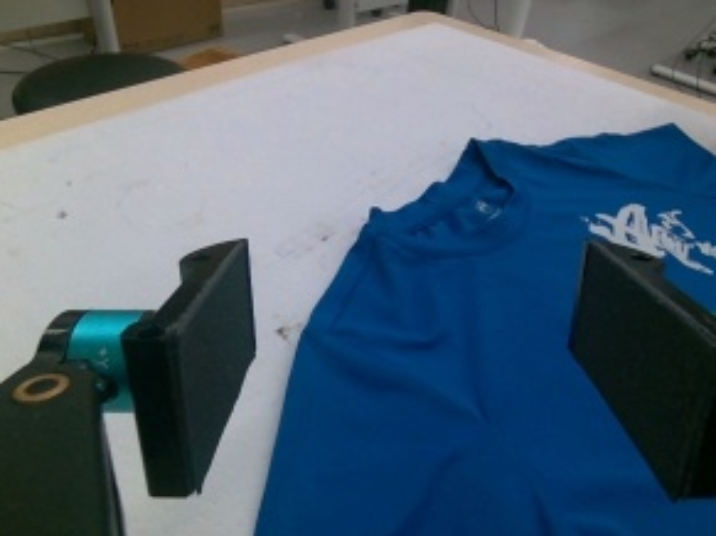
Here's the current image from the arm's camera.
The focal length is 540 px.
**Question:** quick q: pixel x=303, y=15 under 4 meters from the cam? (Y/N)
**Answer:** Y

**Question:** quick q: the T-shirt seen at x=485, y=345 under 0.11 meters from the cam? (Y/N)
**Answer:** N

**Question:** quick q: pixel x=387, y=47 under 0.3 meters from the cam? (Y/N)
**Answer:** N

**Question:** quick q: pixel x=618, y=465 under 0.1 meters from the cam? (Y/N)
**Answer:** N

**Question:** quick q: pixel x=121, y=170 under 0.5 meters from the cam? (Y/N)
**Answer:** Y

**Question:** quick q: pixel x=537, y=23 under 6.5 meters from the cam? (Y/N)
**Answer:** Y

